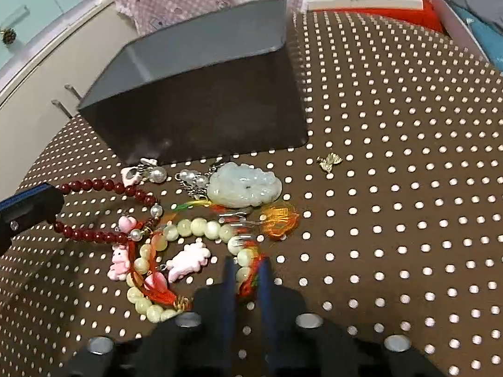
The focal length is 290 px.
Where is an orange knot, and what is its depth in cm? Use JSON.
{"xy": [281, 220], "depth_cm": 14.2}
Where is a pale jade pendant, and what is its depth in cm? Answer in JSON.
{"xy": [244, 185], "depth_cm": 15.9}
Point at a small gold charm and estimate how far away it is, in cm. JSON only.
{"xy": [329, 162], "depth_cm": 15.5}
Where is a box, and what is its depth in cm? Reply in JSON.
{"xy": [200, 115], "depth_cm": 16.1}
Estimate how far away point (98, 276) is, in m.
0.16
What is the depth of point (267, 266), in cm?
11.6
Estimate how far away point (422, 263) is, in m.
0.11
